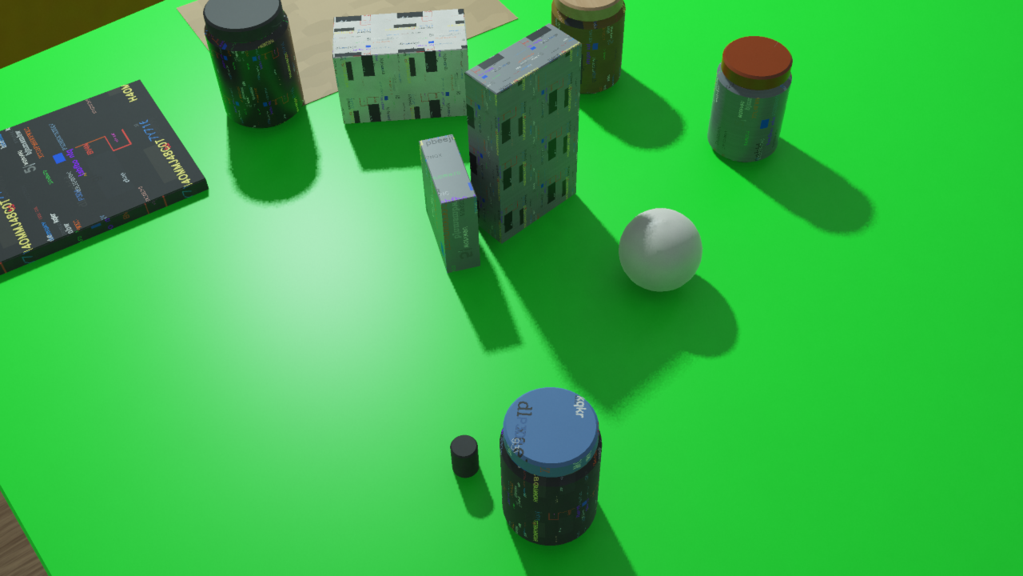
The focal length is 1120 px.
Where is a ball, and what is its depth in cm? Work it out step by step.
Pixel: (660, 250)
Edges: (618, 249), (702, 249)
Apparent size = 702 - 618 = 84 px
True size ≈ 6.5 cm
Distance = focal length * true size / apparent size = 1120 * 6.5 / 84 = 86.7 cm
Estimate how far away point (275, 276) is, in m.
0.932
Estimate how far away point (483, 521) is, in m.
0.781
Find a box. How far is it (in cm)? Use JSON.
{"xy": [523, 130], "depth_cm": 87.8}
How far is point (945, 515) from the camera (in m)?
0.778
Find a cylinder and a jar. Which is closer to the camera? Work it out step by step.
Cylinder: pixel (464, 456), depth ≈ 78.3 cm
Jar: pixel (550, 466), depth ≈ 69.1 cm
Compare the depths: 69.1 < 78.3
Closer: jar
